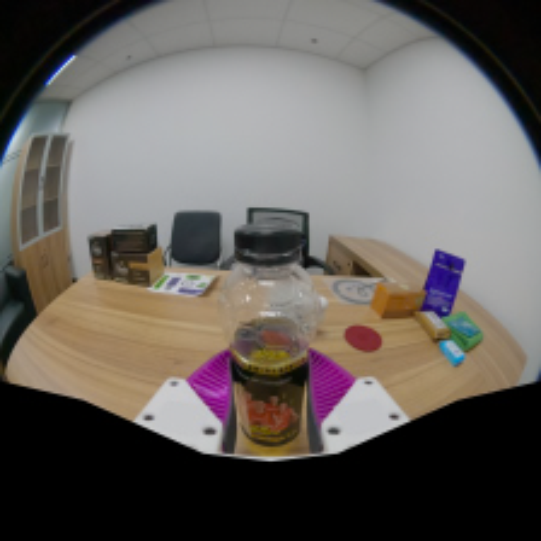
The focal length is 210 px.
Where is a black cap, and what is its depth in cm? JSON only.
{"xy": [262, 242], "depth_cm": 9.4}
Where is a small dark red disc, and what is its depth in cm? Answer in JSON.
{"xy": [365, 339], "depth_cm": 40.6}
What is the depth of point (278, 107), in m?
1.40
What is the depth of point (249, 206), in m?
1.69
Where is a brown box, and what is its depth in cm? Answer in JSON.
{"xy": [390, 300], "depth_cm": 46.3}
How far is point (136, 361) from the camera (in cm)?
28.3
